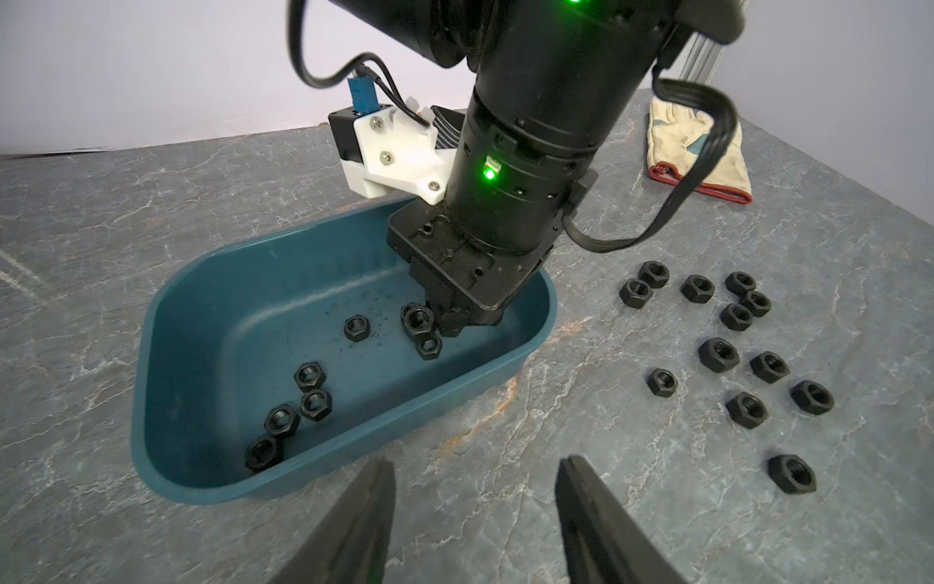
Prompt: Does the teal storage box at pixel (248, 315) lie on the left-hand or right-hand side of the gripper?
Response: left

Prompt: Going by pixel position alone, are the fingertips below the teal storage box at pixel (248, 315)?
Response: yes

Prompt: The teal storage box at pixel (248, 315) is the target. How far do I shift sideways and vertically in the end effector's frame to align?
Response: left: 182 millimeters; down: 52 millimeters

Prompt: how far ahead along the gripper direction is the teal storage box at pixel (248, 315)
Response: 168 millimeters

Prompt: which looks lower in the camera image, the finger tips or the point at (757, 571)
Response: the point at (757, 571)

